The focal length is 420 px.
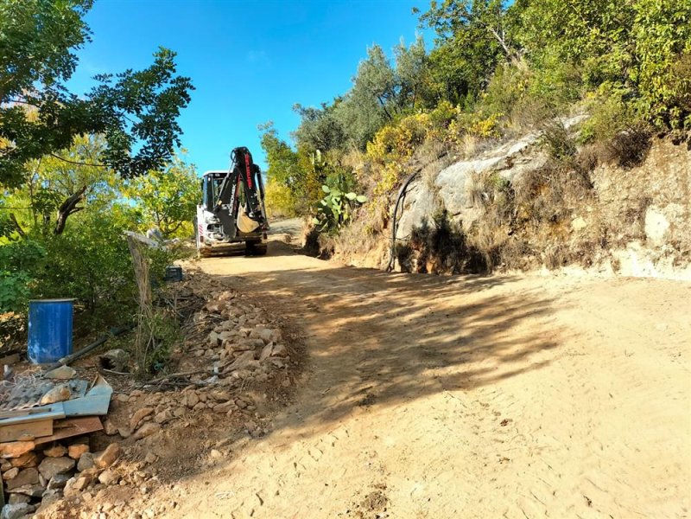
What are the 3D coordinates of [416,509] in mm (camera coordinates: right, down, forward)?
(463, 1620, 2711)

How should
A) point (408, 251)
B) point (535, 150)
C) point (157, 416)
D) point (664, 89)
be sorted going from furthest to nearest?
point (408, 251) > point (535, 150) > point (664, 89) > point (157, 416)

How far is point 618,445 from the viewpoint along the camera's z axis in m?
3.12

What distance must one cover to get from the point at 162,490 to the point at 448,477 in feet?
6.91

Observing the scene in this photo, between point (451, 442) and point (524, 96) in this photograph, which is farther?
point (524, 96)

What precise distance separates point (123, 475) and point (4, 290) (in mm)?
2959

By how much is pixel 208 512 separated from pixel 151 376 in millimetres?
2293

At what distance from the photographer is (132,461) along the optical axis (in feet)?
11.1

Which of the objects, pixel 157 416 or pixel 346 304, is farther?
pixel 346 304

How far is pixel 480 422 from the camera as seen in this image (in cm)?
363

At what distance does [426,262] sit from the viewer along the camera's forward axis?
35.3ft

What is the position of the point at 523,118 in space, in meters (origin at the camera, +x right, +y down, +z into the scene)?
(4.74, -3.74, 11.12)

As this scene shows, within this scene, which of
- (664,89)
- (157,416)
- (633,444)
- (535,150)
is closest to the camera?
(633,444)

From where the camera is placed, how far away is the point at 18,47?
564 centimetres

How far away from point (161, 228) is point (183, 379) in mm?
13851

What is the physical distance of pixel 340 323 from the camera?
6492mm

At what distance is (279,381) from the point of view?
4523 millimetres

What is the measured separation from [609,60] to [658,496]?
865cm

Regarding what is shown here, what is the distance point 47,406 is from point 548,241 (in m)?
8.51

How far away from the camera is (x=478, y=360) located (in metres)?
4.91

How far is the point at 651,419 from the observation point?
132 inches

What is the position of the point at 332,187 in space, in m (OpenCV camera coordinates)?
(-0.46, -2.65, 15.30)

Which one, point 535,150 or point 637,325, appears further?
point 535,150
